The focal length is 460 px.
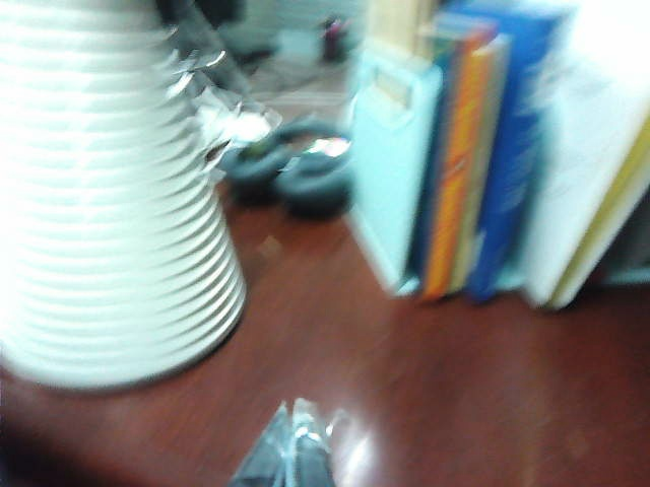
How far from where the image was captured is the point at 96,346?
27.5cm

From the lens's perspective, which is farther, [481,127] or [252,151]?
[252,151]

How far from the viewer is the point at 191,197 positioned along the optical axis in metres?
0.299

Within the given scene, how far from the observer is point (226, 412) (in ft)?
0.923

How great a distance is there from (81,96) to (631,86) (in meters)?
0.350

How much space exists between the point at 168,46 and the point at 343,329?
228 millimetres

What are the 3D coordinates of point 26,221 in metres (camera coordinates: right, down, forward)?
(-0.170, -0.013, 0.256)

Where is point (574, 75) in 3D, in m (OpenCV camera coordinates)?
(0.187, -0.132, 0.361)

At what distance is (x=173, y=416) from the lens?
0.908 ft

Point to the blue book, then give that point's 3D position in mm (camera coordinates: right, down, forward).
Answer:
(513, 152), at (131, -67, 337)

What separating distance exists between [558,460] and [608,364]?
0.347 feet

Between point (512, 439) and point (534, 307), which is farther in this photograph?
point (534, 307)

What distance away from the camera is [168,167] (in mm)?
280

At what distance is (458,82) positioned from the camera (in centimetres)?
31.2

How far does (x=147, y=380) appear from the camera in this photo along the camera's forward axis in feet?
0.961

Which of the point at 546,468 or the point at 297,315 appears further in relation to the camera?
the point at 297,315

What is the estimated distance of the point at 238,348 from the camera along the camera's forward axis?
333 mm

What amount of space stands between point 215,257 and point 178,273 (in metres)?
0.035
